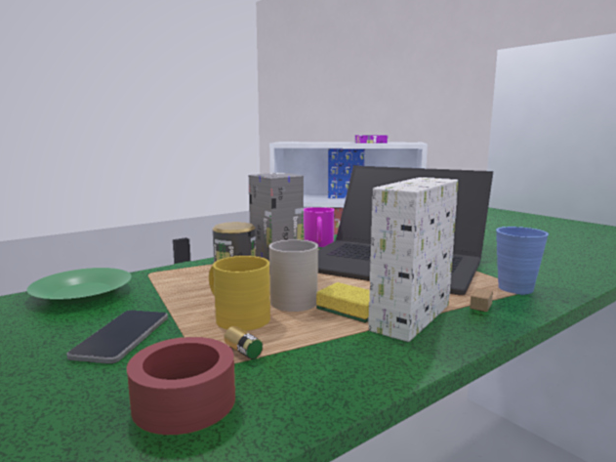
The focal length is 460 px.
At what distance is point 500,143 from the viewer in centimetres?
156.9

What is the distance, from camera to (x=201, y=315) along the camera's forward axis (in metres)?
0.691

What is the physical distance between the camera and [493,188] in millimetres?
1611

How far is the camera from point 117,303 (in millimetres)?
743

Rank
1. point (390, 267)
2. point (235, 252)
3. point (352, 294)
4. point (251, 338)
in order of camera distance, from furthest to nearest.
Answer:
point (235, 252) → point (352, 294) → point (390, 267) → point (251, 338)

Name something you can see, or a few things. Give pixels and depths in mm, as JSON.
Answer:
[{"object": "sponge", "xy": [345, 301], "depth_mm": 679}, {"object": "mug", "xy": [241, 292], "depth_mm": 626}, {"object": "battery", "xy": [243, 342], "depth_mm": 559}, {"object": "block", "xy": [481, 300], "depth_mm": 706}]

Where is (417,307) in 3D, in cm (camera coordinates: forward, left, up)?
(61.6, -14.7, -10.2)

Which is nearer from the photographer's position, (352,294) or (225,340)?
(225,340)

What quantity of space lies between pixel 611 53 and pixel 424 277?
1.099 metres

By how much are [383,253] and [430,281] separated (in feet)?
0.303

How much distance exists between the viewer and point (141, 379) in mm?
430

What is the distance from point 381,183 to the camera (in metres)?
1.111

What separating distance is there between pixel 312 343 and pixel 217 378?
7.55 inches

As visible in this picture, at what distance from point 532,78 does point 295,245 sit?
1131 mm

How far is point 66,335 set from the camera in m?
0.628

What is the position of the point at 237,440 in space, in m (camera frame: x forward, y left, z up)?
(0.419, 0.064, -0.191)

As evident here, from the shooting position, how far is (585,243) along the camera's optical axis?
112.5 centimetres

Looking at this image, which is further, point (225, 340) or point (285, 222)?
point (285, 222)
